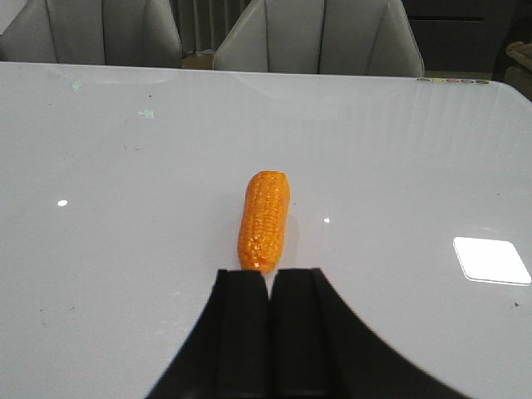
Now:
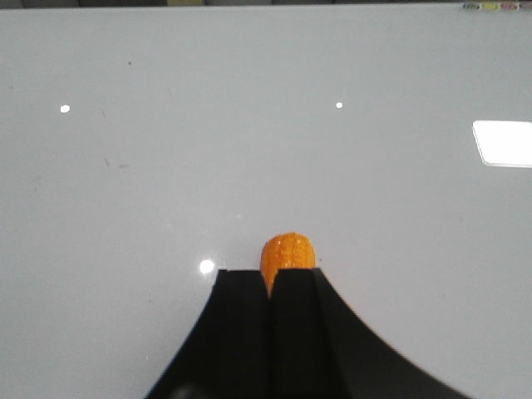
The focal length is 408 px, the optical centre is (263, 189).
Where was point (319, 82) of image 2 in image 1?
[301, 113]
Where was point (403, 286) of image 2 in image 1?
[359, 219]
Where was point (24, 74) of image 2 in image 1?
[61, 98]
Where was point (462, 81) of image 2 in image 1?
[413, 117]
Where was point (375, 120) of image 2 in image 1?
[344, 133]
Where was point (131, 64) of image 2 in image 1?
[150, 97]
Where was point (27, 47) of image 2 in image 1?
[66, 84]
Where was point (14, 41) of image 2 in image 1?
[55, 81]
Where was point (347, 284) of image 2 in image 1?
[315, 217]
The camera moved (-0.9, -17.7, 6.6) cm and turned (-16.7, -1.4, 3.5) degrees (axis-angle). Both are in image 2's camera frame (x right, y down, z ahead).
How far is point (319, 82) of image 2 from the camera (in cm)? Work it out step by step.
In image 1: (301, 113)
Lens distortion: small
With the camera's turn undone = (301, 113) rotated by (16.7, 1.4, -3.5) degrees = (307, -24)
Shift in y = -24 − 82 = -106 px
Pixels from centre = -24 − 189 = -213 px
Depth = (focal length × move down − pixels from centre × move ahead) ÷ shift = (408 × (-17.7) − (-213) × 6.6) ÷ (-106) = (-7221.6 − (-1405.8)) ÷ (-106) = -5815.8 ÷ (-106) = 54.9 cm
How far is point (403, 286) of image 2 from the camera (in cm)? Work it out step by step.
In image 1: (359, 219)
Lens distortion: small
With the camera's turn undone = (359, 219) rotated by (16.7, 1.4, -3.5) degrees = (370, 92)
Shift in y = 92 − 286 = -194 px
Pixels from centre = 92 − 189 = -97 px
Depth = (focal length × move down − pixels from centre × move ahead) ÷ shift = (408 × (-17.7) − (-97) × 6.6) ÷ (-194) = (-7221.6 − (-640.2)) ÷ (-194) = -6581.4 ÷ (-194) = 33.9 cm
